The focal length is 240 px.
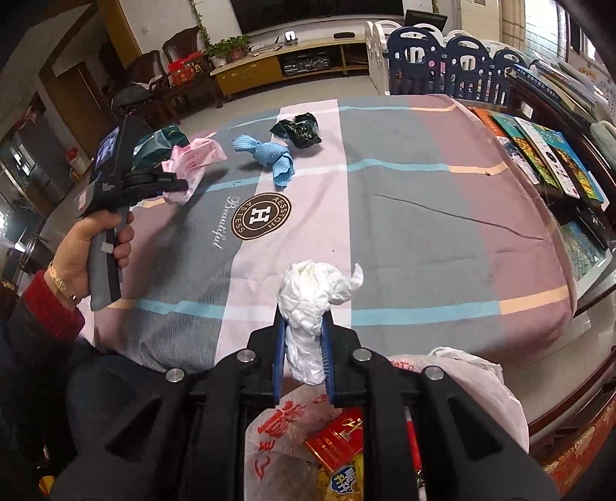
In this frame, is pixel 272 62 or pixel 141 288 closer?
pixel 141 288

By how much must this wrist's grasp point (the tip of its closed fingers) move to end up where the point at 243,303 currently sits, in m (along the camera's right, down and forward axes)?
(-0.065, 0.018, 0.106)

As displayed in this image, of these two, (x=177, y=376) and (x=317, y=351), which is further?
(x=317, y=351)

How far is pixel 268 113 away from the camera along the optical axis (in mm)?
475

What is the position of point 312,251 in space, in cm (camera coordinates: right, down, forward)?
(0.7, 0.1, 25.2)

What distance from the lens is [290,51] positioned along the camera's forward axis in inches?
61.35

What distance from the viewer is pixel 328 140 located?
1.192 feet

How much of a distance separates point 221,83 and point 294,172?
2209mm

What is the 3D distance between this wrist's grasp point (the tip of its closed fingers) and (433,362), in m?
0.120

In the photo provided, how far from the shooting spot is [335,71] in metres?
1.727

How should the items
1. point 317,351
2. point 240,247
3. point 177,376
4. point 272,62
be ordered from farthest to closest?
point 272,62 > point 240,247 > point 317,351 > point 177,376

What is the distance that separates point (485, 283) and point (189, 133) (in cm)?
226.6

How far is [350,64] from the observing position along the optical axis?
66.19 inches

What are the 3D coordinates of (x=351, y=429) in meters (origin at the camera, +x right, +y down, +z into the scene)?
(0.053, 0.206, 0.212)

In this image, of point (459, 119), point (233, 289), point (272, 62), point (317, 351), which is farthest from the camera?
point (272, 62)

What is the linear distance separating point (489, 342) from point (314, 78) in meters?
2.407

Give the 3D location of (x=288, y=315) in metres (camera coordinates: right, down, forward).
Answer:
(-0.007, 0.030, 0.106)

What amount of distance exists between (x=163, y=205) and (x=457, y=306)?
0.462 meters

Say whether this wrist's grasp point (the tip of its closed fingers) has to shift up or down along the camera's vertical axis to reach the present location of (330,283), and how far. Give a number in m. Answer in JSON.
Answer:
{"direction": "up", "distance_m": 0.020}

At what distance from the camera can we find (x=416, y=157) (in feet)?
0.998

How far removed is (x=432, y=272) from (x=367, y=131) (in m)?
0.269

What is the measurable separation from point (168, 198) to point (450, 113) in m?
0.547

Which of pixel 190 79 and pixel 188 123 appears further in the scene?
pixel 188 123

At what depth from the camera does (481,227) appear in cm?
22.1

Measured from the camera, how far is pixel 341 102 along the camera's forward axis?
447 millimetres

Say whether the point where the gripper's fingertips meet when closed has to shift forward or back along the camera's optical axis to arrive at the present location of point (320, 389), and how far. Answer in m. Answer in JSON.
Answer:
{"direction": "forward", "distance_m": 0.041}

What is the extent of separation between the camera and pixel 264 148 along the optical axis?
1.093 feet
